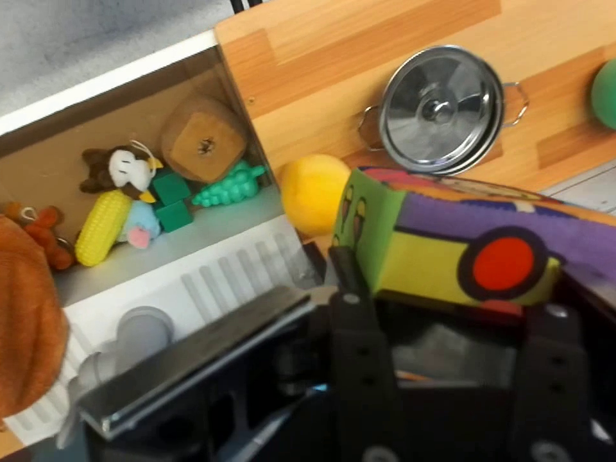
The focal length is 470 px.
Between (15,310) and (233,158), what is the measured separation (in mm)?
223

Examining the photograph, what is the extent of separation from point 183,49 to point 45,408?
1.196 ft

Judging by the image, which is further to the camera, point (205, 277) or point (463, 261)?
point (205, 277)

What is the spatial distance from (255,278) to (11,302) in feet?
0.672

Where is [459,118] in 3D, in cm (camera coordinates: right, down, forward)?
(11.9, -8.9, 38.1)

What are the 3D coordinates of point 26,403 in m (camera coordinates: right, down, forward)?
(-0.251, 0.154, 0.405)

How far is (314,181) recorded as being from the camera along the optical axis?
35.6cm

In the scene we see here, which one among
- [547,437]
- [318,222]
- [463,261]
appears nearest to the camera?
[547,437]

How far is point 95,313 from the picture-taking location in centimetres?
42.5

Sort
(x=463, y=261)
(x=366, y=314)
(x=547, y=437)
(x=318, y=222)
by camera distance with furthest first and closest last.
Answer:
1. (x=318, y=222)
2. (x=463, y=261)
3. (x=366, y=314)
4. (x=547, y=437)

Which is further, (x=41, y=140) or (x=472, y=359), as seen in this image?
(x=41, y=140)

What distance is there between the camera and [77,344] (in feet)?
1.429

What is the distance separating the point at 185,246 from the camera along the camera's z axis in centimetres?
42.9

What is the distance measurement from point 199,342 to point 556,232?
10.0 centimetres

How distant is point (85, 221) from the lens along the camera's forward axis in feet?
1.499

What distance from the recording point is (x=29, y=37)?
815 mm

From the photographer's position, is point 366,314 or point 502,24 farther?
point 502,24

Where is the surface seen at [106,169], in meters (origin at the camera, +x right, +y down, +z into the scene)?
(-0.188, -0.058, 0.429)

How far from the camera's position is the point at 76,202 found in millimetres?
449

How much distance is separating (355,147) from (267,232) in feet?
0.350

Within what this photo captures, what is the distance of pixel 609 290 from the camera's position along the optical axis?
0.122 meters

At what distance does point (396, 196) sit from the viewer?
0.429 feet

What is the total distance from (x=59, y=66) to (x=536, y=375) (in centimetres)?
96.1
